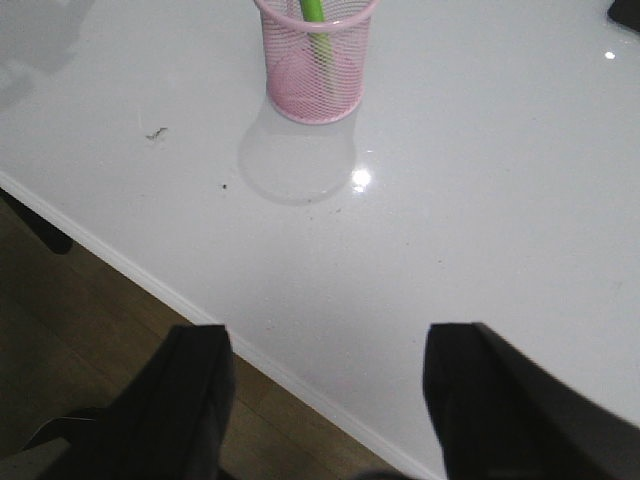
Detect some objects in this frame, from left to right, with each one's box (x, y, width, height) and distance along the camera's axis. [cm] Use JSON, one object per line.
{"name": "black object", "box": [39, 326, 195, 154], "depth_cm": 8.0}
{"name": "pink mesh pen holder", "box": [254, 0, 125, 124], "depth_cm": 34.8}
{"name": "green pen", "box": [299, 0, 35, 93], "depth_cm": 34.3}
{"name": "black object", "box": [424, 324, 216, 156], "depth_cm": 8.4}

